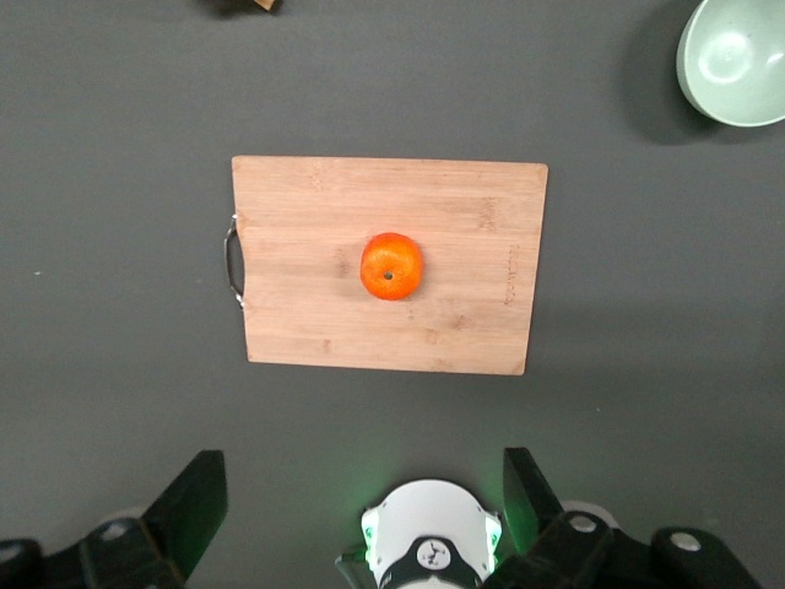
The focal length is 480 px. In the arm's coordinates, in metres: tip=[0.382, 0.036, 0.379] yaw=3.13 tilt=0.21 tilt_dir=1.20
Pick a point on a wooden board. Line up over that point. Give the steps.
Wooden board: pixel (309, 211)
Where the gripper would land: (409, 270)
Gap right in the picture: about -0.110 m
Gap up in the picture: about 0.054 m
Picture right, in the arm's axes = (cos(yaw), sin(yaw)) = (cos(3.13), sin(3.13)) = (-1.000, 0.012)
Picture up, in the arm's axes = (-sin(yaw), cos(yaw)) = (-0.012, -1.000)
Move = gap right * picture right + gap up * picture up = -0.110 * (-1.000, 0.012) + 0.054 * (-0.012, -1.000) = (0.109, -0.055) m
Goal = tip + move = (0.382, 0.036) + (0.109, -0.055) = (0.491, -0.019) m
Length of the move = sqrt(0.109^2 + (-0.055)^2) = 0.122 m
Lined up to begin with (within 0.02 m)? 0.122 >= 0.02, so no
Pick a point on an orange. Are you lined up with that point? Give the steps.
Orange: pixel (390, 263)
Where the gripper would land: (409, 270)
Gap right in the picture: about -0.019 m
Gap up in the picture: about 0.009 m
Picture right, in the arm's axes = (cos(yaw), sin(yaw)) = (cos(3.13), sin(3.13)) = (-1.000, 0.012)
Picture up, in the arm's axes = (-sin(yaw), cos(yaw)) = (-0.012, -1.000)
Move = gap right * picture right + gap up * picture up = -0.019 * (-1.000, 0.012) + 0.009 * (-0.012, -1.000) = (0.019, -0.009) m
Goal = tip + move = (0.382, 0.036) + (0.019, -0.009) = (0.401, 0.027) m
Length of the move = sqrt(0.019^2 + (-0.009)^2) = 0.021 m
Lined up (within 0.02 m)? 0.021 >= 0.02, so no
